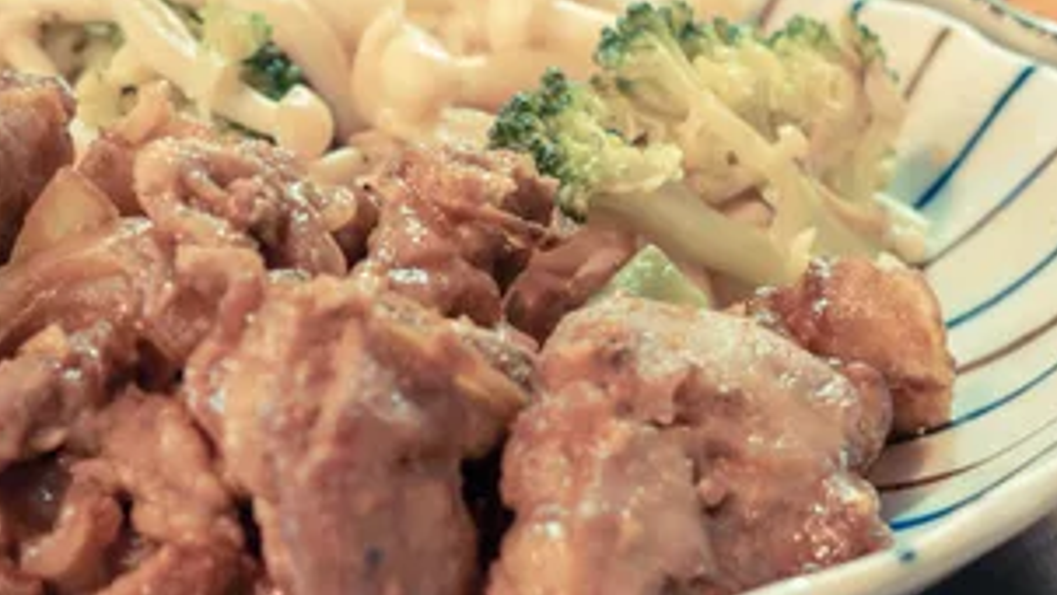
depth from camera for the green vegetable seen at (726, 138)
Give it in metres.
0.347
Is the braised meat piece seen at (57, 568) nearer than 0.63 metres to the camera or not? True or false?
True
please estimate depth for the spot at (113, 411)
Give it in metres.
0.279
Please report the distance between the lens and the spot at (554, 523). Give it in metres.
0.268
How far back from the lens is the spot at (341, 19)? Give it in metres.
0.374
